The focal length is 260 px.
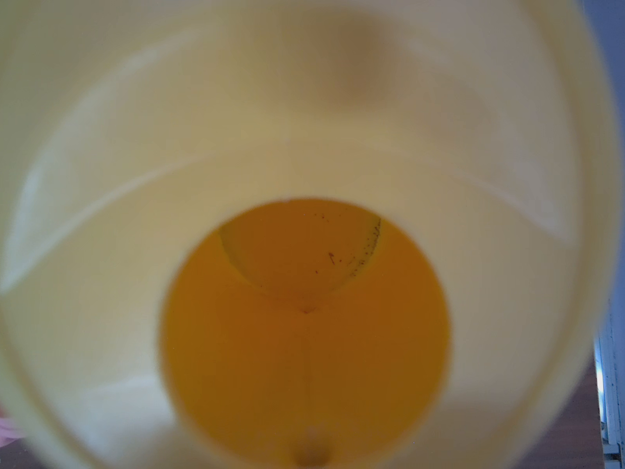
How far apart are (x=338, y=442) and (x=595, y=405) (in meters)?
0.42

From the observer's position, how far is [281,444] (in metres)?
0.06

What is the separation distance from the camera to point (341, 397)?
0.10m

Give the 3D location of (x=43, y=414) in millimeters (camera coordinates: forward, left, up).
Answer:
(58, 62, -38)

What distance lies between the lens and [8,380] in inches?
2.37

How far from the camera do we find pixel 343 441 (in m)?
0.09

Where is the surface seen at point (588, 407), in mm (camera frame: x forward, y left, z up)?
(307, -312, -183)

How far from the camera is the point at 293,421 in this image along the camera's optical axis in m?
0.07

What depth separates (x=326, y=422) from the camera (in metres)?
0.07

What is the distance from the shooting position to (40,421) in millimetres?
58

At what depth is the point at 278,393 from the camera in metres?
0.10

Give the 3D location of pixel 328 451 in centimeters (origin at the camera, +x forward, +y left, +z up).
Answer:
(6.3, -0.4, -4.8)

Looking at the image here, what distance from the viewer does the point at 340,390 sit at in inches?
4.10
